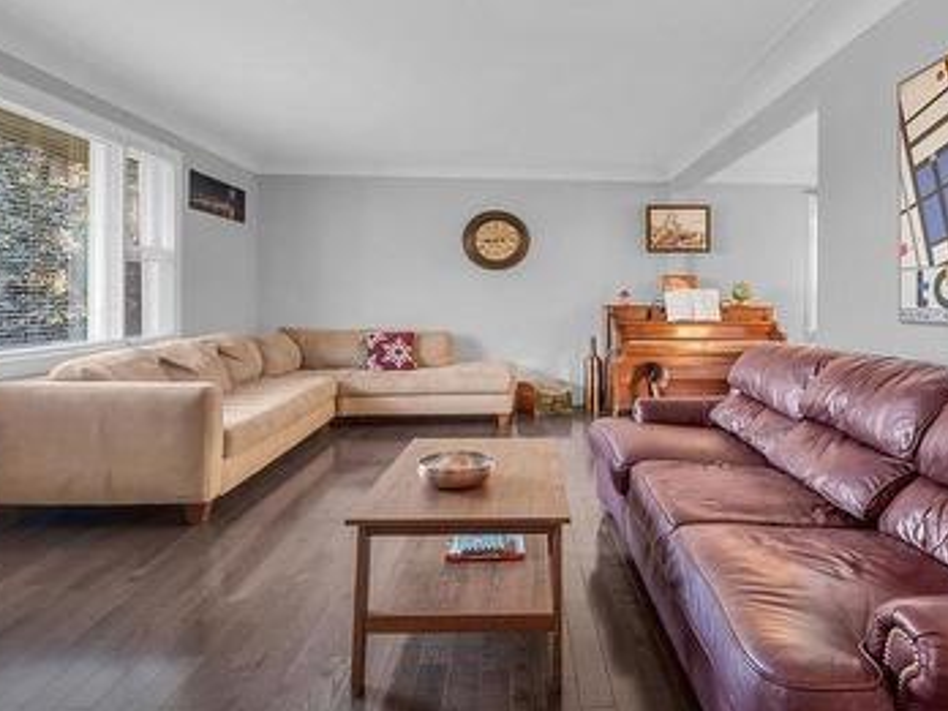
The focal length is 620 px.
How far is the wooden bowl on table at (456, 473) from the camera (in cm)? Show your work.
Opposite edges: (418, 469), (491, 469)
Physical size ~ 23.5 cm
Size in pixels = 491 - 418 = 73 px
Depth = focal length * physical size / size in pixels = 620 * 23.5 / 73 = 199.6 cm
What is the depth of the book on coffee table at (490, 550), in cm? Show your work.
Opposite edges: (446, 549), (526, 546)
Physical size ~ 27.1 cm
Size in pixels = sqrt((526 - 446)**2 + (549 - 546)**2) = 80 px
Depth = focal length * physical size / size in pixels = 620 * 27.1 / 80 = 210.0 cm
